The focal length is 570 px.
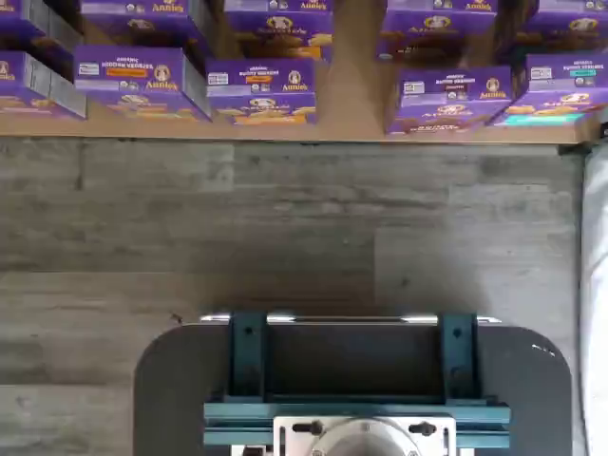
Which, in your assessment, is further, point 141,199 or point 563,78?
point 141,199

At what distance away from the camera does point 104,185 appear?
1009mm

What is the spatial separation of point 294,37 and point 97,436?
749mm

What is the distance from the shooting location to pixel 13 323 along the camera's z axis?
1.02 meters

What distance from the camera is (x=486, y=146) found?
3.215 feet

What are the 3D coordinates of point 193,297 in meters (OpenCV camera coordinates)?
(-0.209, 0.104, 1.005)

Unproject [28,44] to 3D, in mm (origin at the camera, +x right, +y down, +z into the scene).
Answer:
(-411, -282, 836)

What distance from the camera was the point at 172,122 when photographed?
3.059 feet

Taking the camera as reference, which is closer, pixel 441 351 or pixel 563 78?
pixel 441 351

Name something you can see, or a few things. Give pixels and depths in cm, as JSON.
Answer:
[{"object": "purple boxes", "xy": [262, 89], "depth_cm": 72.5}]

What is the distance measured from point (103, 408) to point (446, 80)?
78.6cm

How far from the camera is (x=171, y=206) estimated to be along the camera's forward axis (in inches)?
39.59

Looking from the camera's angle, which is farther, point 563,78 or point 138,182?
point 138,182

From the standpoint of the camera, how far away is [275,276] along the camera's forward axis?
3.282 ft

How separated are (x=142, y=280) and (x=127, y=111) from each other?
30.3cm

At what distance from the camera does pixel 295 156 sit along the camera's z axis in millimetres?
995

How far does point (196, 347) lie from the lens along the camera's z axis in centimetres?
66.6

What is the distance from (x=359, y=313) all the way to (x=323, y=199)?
20.8cm
